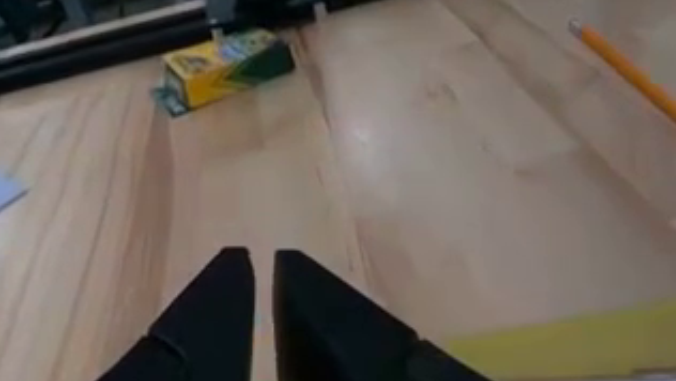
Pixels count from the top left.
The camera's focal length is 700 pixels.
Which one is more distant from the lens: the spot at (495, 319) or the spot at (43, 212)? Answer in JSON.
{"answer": "spot at (43, 212)"}
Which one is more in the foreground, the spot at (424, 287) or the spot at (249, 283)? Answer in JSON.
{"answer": "spot at (249, 283)"}
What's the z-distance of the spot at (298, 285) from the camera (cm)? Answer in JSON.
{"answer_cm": 9.1}
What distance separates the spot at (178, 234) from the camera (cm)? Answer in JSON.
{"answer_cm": 41.3}
